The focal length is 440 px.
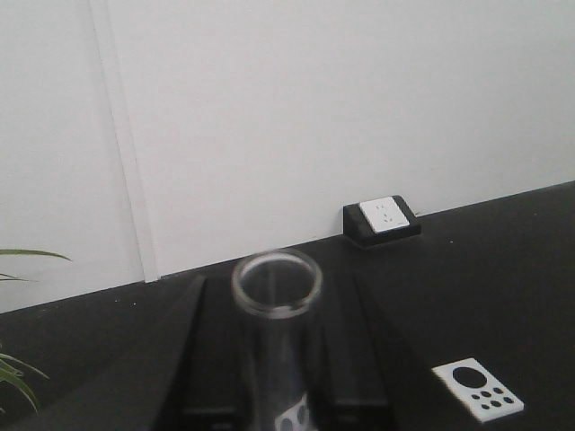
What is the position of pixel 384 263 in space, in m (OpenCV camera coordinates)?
(0.207, 0.131, 0.865)

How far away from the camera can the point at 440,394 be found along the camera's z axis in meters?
0.075

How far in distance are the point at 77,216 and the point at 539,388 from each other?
75.1cm

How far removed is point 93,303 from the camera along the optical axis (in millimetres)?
806

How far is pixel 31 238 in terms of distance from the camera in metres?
0.785

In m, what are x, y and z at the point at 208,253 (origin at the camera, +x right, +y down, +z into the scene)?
(-0.142, 0.118, 0.914)

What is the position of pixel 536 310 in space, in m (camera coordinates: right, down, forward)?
(0.397, 0.174, 0.686)

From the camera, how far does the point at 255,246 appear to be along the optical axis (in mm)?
947

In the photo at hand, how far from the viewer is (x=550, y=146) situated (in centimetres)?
117.3

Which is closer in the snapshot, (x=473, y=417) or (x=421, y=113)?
(x=473, y=417)

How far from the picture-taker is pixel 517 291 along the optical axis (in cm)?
73.7

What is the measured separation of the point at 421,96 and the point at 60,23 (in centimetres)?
72.6

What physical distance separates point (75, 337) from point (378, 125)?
0.714m

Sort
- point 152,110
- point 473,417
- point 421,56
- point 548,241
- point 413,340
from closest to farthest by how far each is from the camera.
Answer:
point 473,417, point 413,340, point 152,110, point 548,241, point 421,56

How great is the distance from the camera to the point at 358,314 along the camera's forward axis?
0.099 meters

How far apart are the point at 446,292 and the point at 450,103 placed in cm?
47.8

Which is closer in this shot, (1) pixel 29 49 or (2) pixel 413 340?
(2) pixel 413 340

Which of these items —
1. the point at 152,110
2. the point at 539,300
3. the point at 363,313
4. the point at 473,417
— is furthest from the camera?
the point at 152,110

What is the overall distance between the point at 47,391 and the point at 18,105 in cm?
44.2

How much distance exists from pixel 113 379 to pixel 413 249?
0.896 m

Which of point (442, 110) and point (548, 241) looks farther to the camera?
point (442, 110)

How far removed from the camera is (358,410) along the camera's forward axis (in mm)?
75

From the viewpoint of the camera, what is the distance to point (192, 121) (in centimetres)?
83.2
